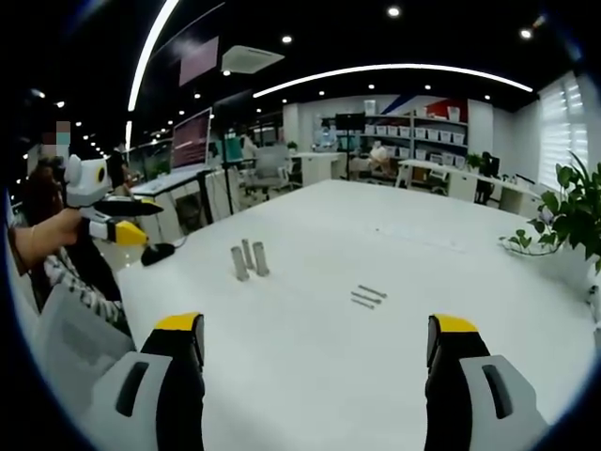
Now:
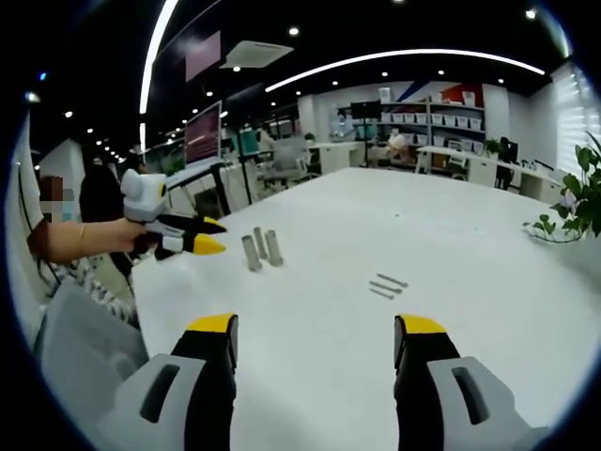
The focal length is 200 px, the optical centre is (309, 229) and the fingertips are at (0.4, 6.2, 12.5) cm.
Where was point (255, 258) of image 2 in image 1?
[243, 269]
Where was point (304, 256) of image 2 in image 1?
[290, 267]
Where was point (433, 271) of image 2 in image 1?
[411, 282]
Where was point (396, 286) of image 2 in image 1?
[376, 296]
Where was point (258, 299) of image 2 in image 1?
[245, 308]
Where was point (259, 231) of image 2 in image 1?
[247, 242]
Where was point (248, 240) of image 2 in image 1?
[237, 251]
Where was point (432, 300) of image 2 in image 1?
[410, 309]
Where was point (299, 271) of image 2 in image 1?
[285, 281]
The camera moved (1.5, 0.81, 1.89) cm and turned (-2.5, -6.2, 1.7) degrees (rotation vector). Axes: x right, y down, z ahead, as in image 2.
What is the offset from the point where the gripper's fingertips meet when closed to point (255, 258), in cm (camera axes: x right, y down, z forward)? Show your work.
In image 1: (243, 269)
Lens distortion: too large to triangulate
Estimated depth ≈ 34.8 cm
Right of the camera ≈ -9.7 cm
Down from the camera ≈ 5.2 cm
Offset = (right, down, depth) - fingertips = (-9.7, 5.2, 34.8) - (0.4, 6.2, 12.5) = (-10.1, -1.0, 22.3) cm
Would closing now pinch that exact spot? no
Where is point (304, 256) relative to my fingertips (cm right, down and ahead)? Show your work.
In image 1: (290, 267)
Lens distortion: small
Corrected for the turn = (290, 267) rotated by (2.5, 6.2, -1.7) degrees = (313, 258)
Shift in x = 313 - 304 = 9 px, too small to triangulate
Estimated depth ≈ 37.7 cm
Right of the camera = (x - centre x) · depth / focal length = (304 - 309) · 37.7 / 200 = -0.9 cm
Down from the camera = (y - centre y) · depth / focal length = (256 - 229) · 37.7 / 200 = 5.1 cm
Offset = (right, down, depth) - fingertips = (-0.9, 5.1, 37.7) - (0.4, 6.2, 12.5) = (-1.3, -1.1, 25.2) cm
Would closing now pinch that exact spot? no
